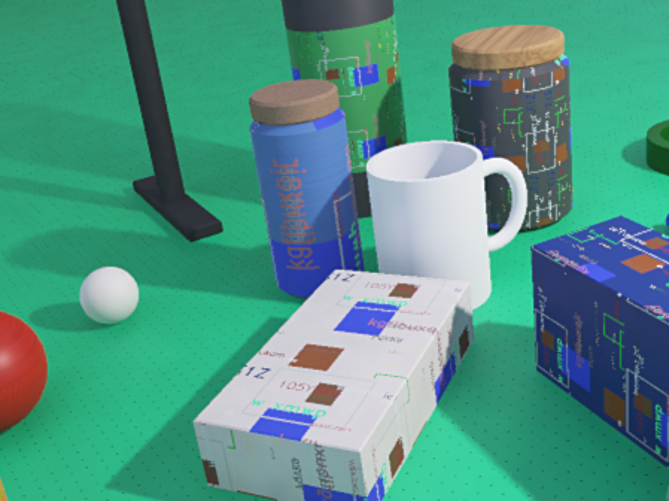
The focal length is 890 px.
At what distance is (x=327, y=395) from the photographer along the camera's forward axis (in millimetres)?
434

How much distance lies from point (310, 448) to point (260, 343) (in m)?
0.170

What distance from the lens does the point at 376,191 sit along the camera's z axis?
55.1cm

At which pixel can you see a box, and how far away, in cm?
(338, 392), 43.5 cm

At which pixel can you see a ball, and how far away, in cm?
(109,295), 59.6 cm

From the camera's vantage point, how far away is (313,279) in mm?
598

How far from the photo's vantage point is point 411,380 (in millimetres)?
445

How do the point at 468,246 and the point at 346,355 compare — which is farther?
the point at 468,246

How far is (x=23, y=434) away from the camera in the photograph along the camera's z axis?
51.1cm

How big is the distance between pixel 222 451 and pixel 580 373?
18.5cm

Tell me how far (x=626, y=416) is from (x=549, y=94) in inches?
10.55

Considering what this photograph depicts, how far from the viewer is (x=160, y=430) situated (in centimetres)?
49.7

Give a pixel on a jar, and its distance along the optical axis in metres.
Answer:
(306, 184), 0.569 metres

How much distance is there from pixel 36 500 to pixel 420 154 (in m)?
0.314

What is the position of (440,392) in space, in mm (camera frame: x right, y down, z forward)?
(58, 77, 486)

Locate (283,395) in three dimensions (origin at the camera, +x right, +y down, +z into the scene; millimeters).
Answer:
(-25, 71, 439)

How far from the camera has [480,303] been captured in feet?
1.886

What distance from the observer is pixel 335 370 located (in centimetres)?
45.3
